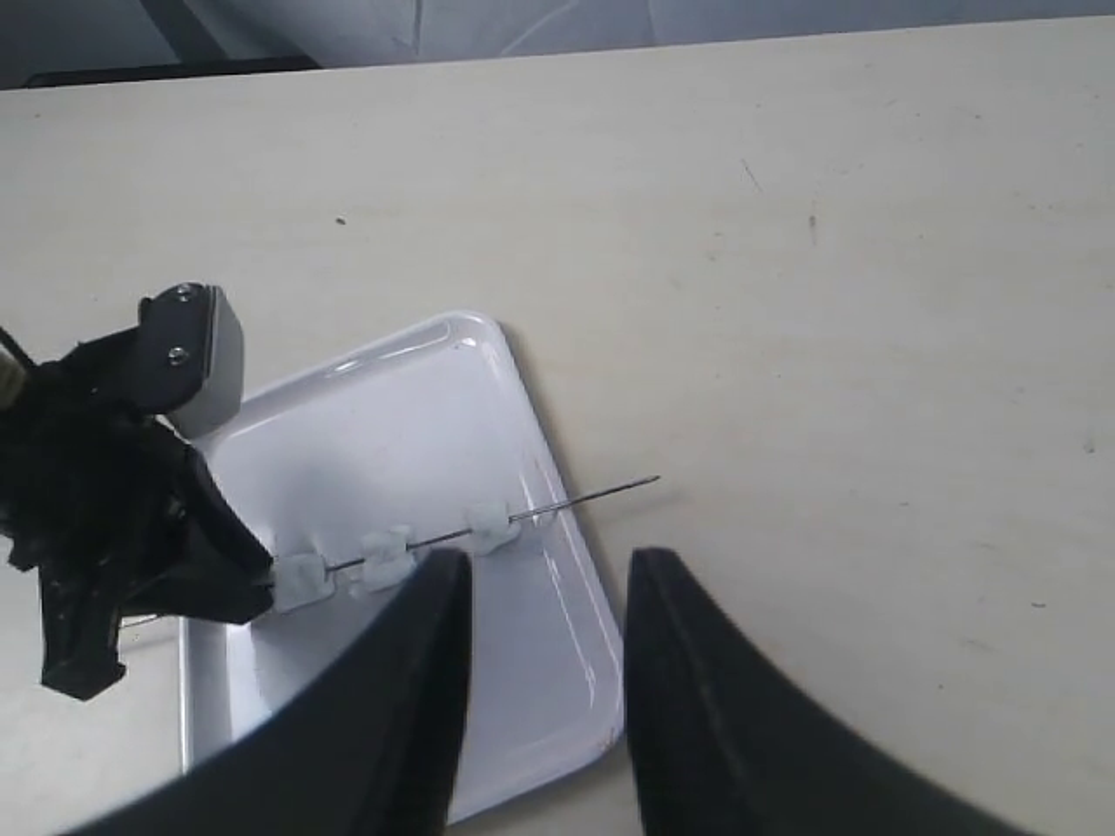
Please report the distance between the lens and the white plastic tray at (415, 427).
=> 469mm
